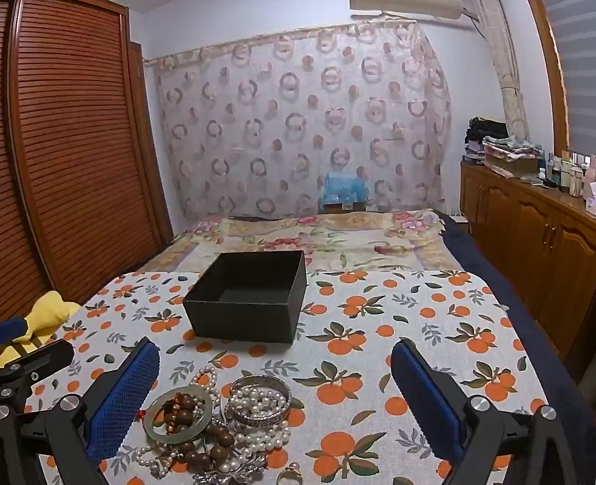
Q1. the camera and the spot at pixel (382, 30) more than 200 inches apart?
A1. nope

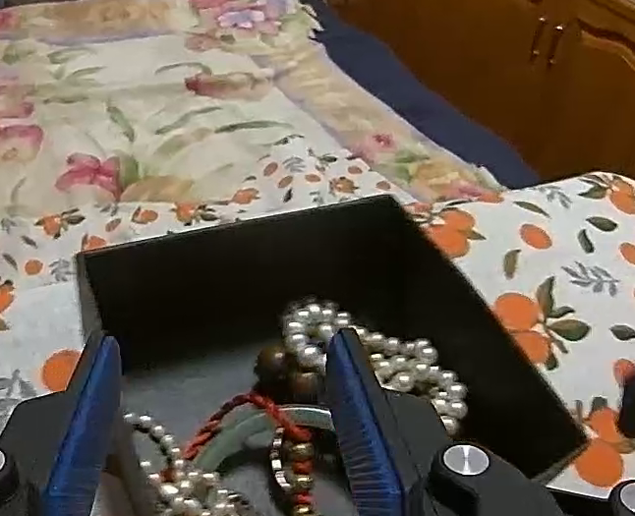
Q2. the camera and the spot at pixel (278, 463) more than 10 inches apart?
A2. nope

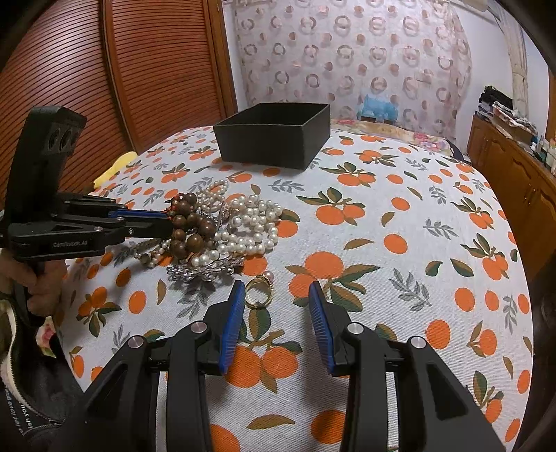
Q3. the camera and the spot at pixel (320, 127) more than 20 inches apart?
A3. nope

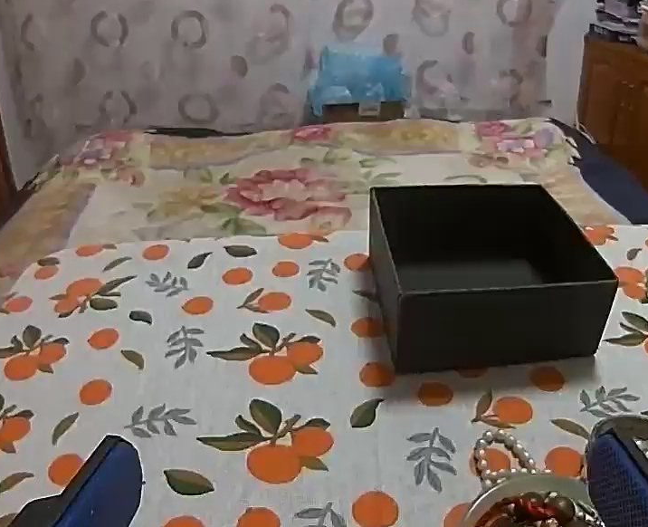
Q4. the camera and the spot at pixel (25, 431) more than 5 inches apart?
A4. yep

